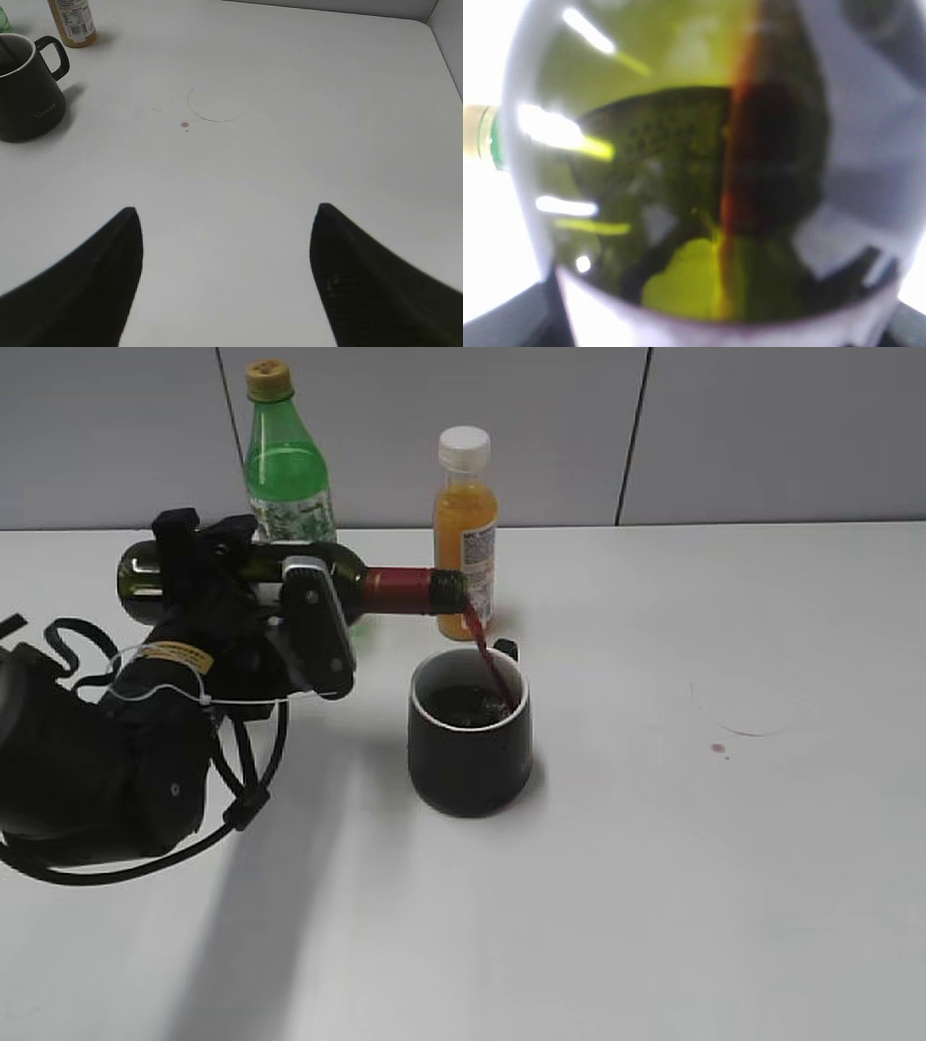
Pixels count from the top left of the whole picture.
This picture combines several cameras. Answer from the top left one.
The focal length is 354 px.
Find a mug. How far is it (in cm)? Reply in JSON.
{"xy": [29, 89], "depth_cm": 36.8}
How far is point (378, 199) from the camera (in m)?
0.380
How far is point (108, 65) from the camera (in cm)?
50.0
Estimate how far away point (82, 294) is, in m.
0.073
